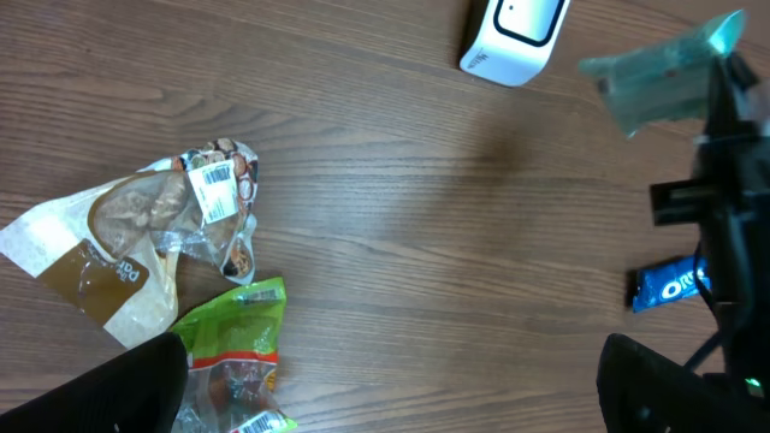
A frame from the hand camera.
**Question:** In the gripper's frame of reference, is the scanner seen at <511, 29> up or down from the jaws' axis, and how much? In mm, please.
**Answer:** up 71 millimeters

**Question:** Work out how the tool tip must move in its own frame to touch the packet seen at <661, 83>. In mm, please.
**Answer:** right 208 millimeters; up 35 millimeters; forward 238 millimeters

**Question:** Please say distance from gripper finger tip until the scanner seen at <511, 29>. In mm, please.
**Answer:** roughly 423 millimeters

